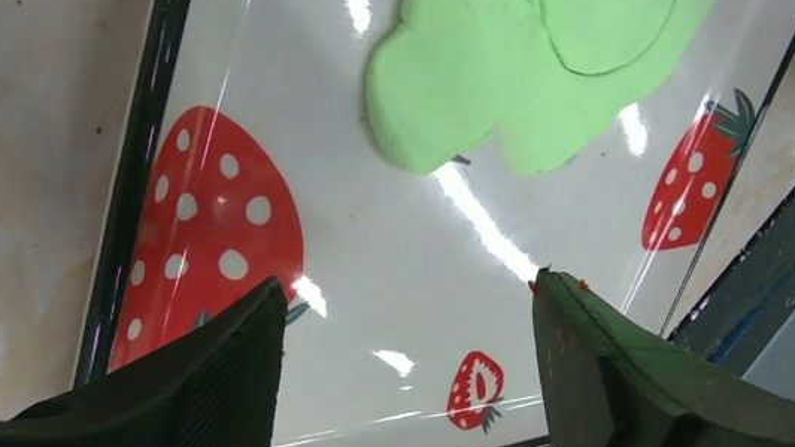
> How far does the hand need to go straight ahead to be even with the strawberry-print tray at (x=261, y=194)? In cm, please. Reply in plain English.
Close to 3.1 centimetres.
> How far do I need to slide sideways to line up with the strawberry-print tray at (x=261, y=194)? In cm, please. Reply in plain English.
Best guess: 4.2 centimetres left.
